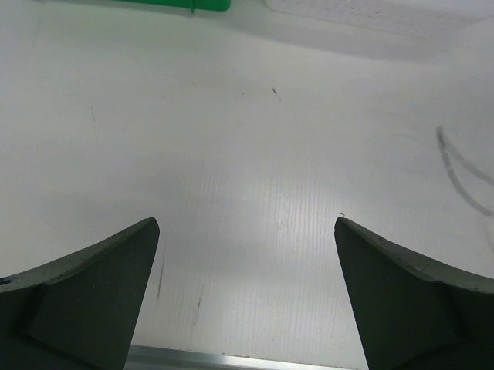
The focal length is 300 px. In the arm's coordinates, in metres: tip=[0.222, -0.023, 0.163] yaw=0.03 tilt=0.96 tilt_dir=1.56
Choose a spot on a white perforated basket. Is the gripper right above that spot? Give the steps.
White perforated basket: at (424, 18)
Spot straight below the gripper: (230, 221)
Offset right in the image ≈ 0.217 m
Offset up in the image ≈ 0.223 m
Image right, in the arm's axes = (cos(yaw), sin(yaw)) = (cos(0.03), sin(0.03)) = (1.000, 0.030)
Image up, in the arm's axes = (-sin(yaw), cos(yaw)) = (-0.030, 1.000)
Move = offset right * image right + offset up * image up = 0.217 * (1.000, 0.030) + 0.223 * (-0.030, 1.000) = (0.210, 0.230) m
Goal = tip + move = (0.222, -0.023) + (0.210, 0.230) = (0.432, 0.207) m
Length of the move = sqrt(0.210^2 + 0.230^2) = 0.311 m
Lined up (within 0.02 m)? 0.311 >= 0.02, so no
